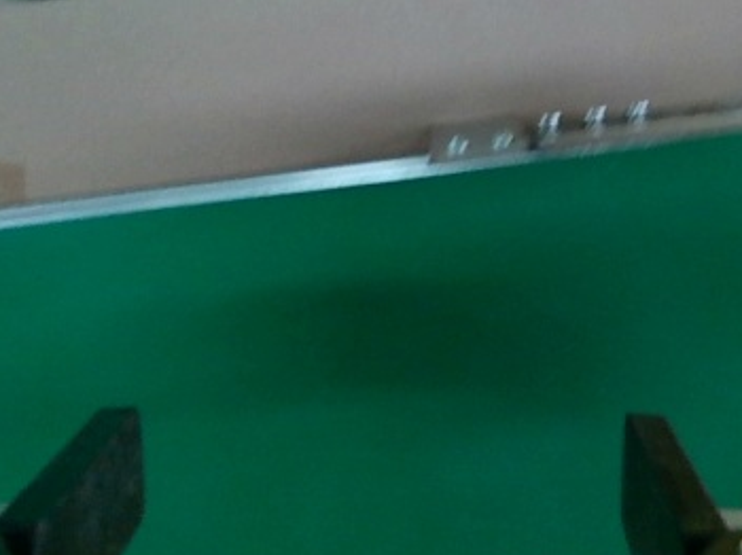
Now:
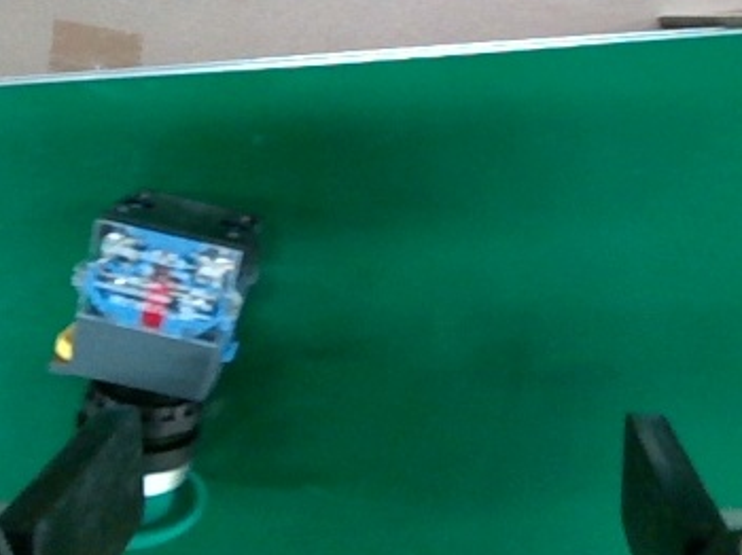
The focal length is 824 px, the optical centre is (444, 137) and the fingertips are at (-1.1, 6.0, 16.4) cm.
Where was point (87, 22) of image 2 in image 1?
out of view
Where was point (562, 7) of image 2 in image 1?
[351, 127]
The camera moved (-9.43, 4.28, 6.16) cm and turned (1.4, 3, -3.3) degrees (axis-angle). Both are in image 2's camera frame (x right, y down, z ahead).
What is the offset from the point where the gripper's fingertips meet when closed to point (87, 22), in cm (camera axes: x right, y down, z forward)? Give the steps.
Same point in image 1: out of view, so can't triangulate
Depth ≈ 26.7 cm
Right of the camera = (x − centre x) × depth / focal length = (87 − 444) × 26.7 / 824 = -11.6 cm
Down from the camera = (y − centre y) × depth / focal length = (22 − 137) × 26.7 / 824 = -3.7 cm
From the fingertips = (right, down, depth) − fingertips = (-11.6, -3.7, 26.7) − (-1.1, 6.0, 16.4) = (-10.5, -9.7, 10.3) cm
Between the fingers? no
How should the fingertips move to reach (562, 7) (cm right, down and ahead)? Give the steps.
Same point in image 1: (351, 127)
Lens distortion: small
Corrected for the turn = (351, 127) rotated by (-1.4, -3, 3.3) degrees = (307, 141)
Parallax in x = 307 − 562 = -255 px
Pixels from centre = 307 − 444 = -137 px
Depth = (focal length × move right − pixels from centre × move ahead) / parallax = (824 × (-9.43) − (-137) × 6.16) / (-255) = (-7770.32 − (-843.92)) / (-255) = -6926.4 / (-255) = 27.2 cm
Right of the camera = (x − centre x) × depth / focal length = (562 − 444) × 27.2 / 824 = 3.9 cm
Down from the camera = (y − centre y) × depth / focal length = (7 − 137) × 27.2 / 824 = -4.3 cm
From the fingertips = (right, down, depth) − fingertips = (3.9, -4.3, 27.2) − (-1.1, 6.0, 16.4) = (5.0, -10.3, 10.8) cm
Between the fingers? no
